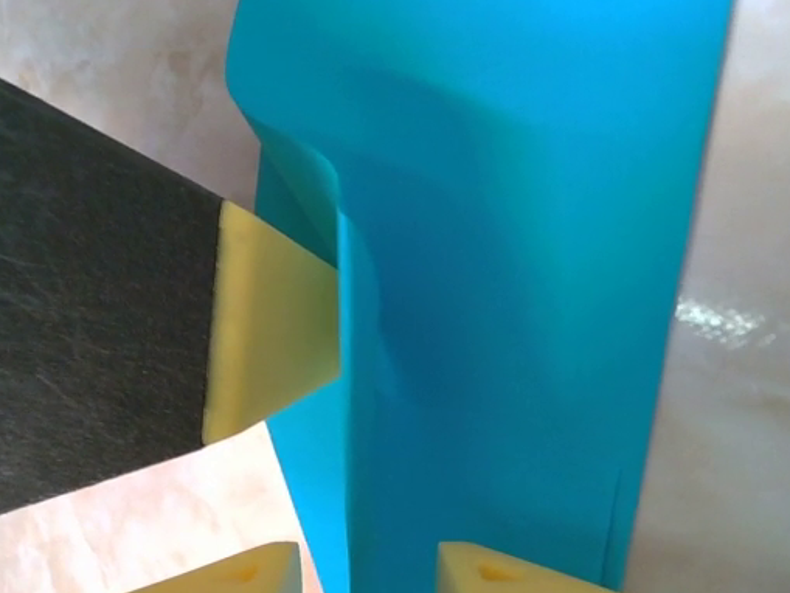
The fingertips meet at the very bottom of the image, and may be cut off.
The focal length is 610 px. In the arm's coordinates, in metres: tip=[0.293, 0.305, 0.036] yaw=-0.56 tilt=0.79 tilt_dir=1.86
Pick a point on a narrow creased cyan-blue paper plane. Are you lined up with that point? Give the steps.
Narrow creased cyan-blue paper plane: pixel (481, 132)
Spot straight below the gripper: (453, 533)
Gap right in the picture ≈ 0.007 m
Gap up in the picture ≈ 0.073 m
Picture right, in the arm's axes = (cos(yaw), sin(yaw)) = (cos(-0.56), sin(-0.56)) = (0.847, -0.531)
Picture up, in the arm's axes = (-sin(yaw), cos(yaw)) = (0.531, 0.847)
Move = gap right × picture right + gap up × picture up = 0.007 × (0.847, -0.531) + 0.073 × (0.531, 0.847) = (0.045, 0.058) m
Target = tip + move = (0.293, 0.305) + (0.045, 0.058) = (0.338, 0.363) m
Distance to move = √(0.045² + 0.058²) = 0.073 m
Lined up (within 0.02 m)? 0.073 ≥ 0.02, so no
